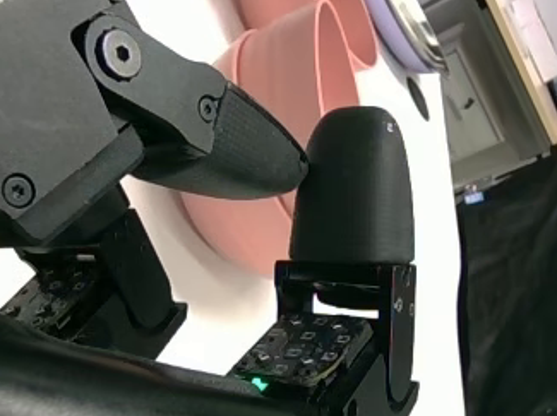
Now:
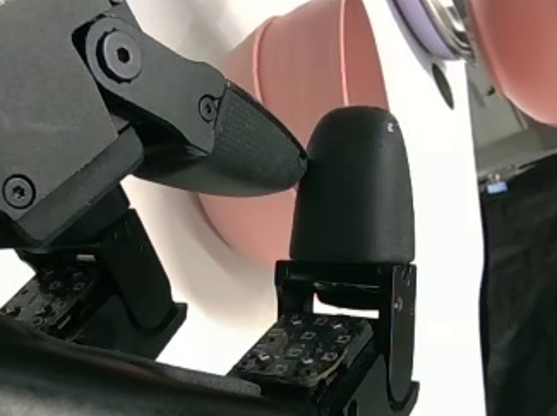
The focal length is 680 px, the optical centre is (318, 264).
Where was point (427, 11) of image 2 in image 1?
[401, 26]
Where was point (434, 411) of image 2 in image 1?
[414, 411]
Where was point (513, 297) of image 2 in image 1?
[491, 304]
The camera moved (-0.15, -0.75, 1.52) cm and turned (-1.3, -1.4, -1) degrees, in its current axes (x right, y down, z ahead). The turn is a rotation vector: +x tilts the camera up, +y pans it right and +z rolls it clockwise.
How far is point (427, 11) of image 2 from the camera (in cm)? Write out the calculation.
In image 1: (401, 26)
Lens distortion: small
With the camera's turn undone = (401, 26) rotated by (1.3, 1.4, 1) degrees = (423, 9)
Disparity in x = 423 - 427 = -4 px, too small to triangulate
Estimated depth ≈ 66.7 cm
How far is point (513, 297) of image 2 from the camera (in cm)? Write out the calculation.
In image 1: (491, 304)
Lens distortion: small
With the camera's turn undone = (491, 304) rotated by (1.3, 1.4, 1) degrees = (508, 292)
Disparity in x = 508 - 513 = -5 px, too small to triangulate
Estimated depth ≈ 99.4 cm
